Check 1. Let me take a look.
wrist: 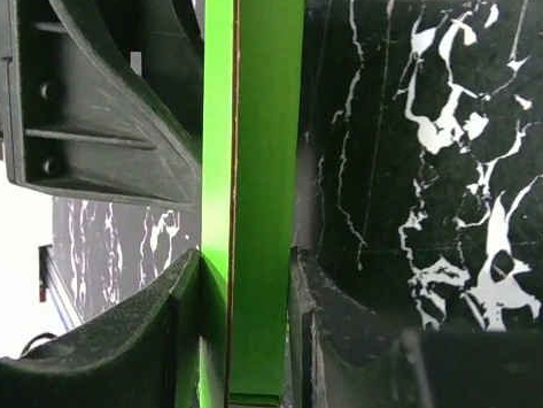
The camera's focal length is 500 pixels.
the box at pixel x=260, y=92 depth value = 0.135 m.
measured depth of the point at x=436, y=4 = 0.153 m.
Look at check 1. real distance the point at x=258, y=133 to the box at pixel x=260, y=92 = 0.011 m.
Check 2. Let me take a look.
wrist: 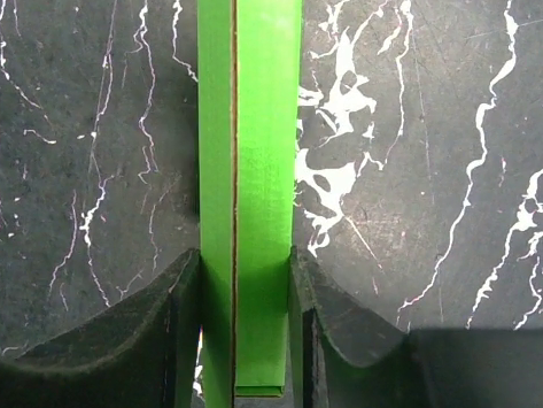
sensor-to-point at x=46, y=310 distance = 0.226 m.
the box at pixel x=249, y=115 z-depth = 0.113 m.
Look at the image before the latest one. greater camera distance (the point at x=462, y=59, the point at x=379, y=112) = The point at x=379, y=112.
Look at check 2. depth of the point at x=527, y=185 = 0.218 m.
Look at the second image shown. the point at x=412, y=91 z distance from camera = 0.203 m.
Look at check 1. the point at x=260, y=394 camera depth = 0.145 m.
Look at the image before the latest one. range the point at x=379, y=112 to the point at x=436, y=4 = 0.040 m.
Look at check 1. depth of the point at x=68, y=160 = 0.201 m.
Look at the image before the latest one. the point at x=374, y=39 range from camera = 0.175 m.
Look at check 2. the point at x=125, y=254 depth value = 0.220 m.
